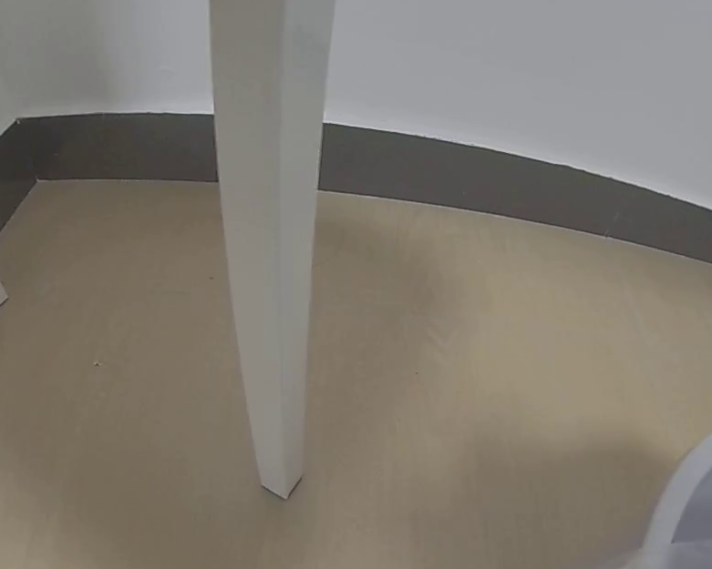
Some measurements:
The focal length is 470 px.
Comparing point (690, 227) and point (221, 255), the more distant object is point (690, 227).
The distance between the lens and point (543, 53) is 19.3 inches.
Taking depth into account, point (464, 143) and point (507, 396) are 12.4 inches apart.
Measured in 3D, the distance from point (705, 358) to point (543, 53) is 16.7 inches.
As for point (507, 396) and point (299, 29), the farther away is point (507, 396).
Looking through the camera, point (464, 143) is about 22.6 inches away.
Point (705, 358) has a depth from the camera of 20.2 inches.
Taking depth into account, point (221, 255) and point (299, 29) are 16.3 inches apart.
